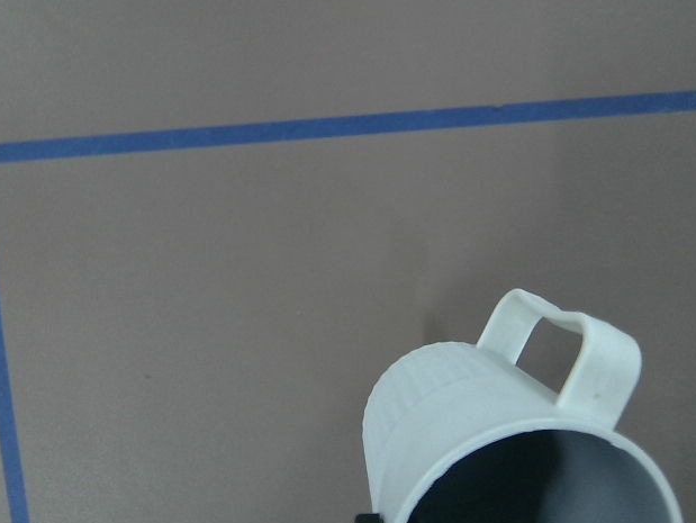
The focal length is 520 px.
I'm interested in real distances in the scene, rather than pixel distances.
What distance is there between pixel <142, 326> and pixel <232, 460>? Just about 8.2 centimetres.
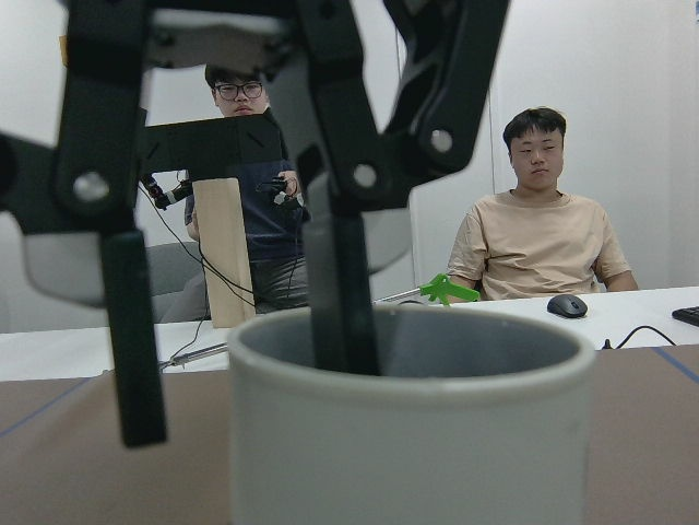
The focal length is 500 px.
What distance is there between pixel <557, 229> and pixel <101, 388>? Just about 144.3 centimetres.
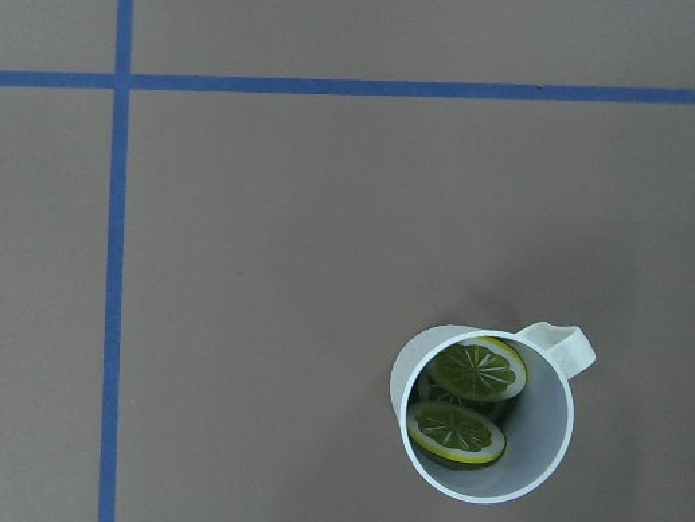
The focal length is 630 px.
What distance is there between pixel <273, 210> and pixel <266, 312>? Just about 6.2 centimetres.
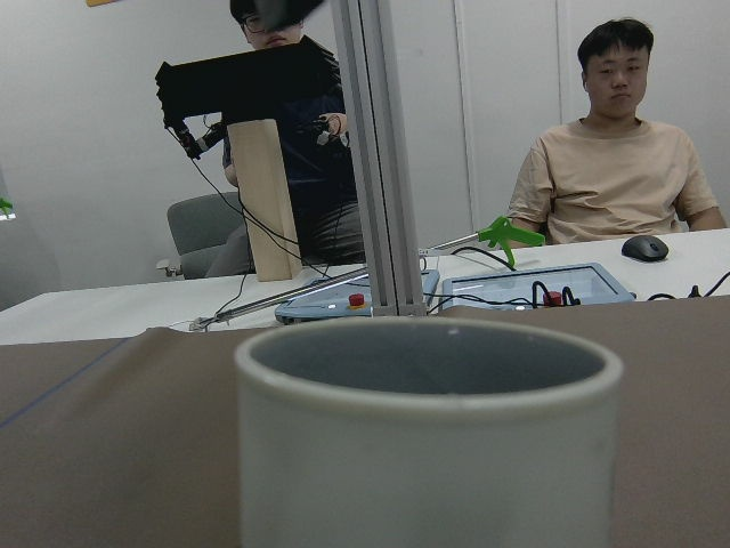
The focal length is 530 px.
What distance is there between pixel <199, 69> and pixel <607, 200>? Just about 115.7 centimetres.
